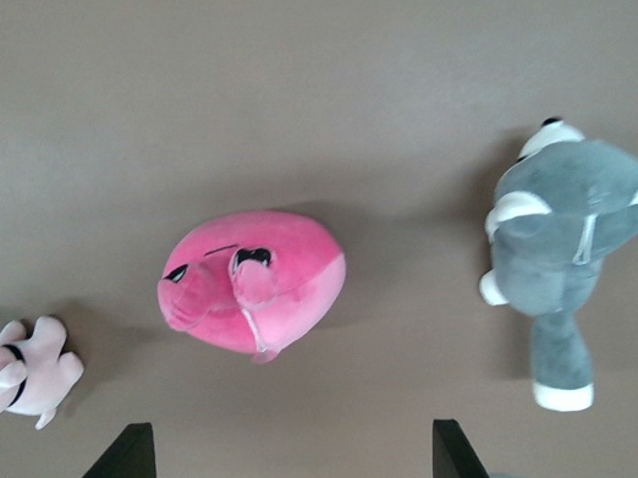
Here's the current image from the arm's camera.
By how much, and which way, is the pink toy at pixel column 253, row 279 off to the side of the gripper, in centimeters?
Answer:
left: 4.3
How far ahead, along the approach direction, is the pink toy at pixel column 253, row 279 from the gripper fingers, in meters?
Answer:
0.209
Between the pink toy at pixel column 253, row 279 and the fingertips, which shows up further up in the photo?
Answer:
the pink toy at pixel column 253, row 279
